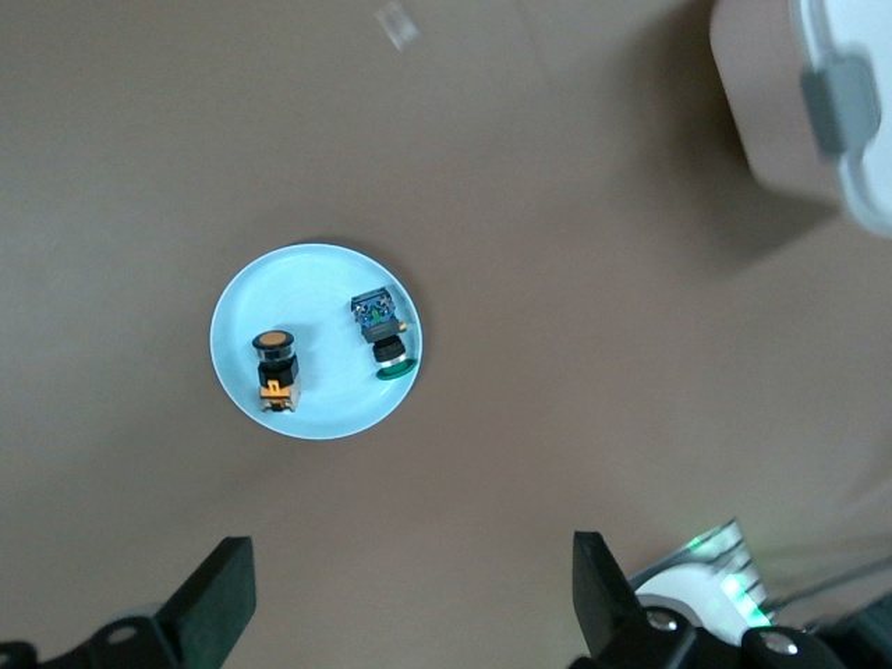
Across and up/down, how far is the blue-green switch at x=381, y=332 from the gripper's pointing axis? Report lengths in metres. Move 0.051 metres left and 0.042 metres up.
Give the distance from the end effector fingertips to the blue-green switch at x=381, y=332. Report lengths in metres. 0.322 metres in a straight line.
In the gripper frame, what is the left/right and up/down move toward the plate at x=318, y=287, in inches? Go 4.2 inches left and 3.2 inches up.
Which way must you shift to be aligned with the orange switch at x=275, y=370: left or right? That's left.
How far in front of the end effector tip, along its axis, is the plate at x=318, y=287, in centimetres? The plate at x=318, y=287: 32.5 centimetres.
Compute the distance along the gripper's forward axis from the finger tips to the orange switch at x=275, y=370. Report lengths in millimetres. 303 millimetres more.
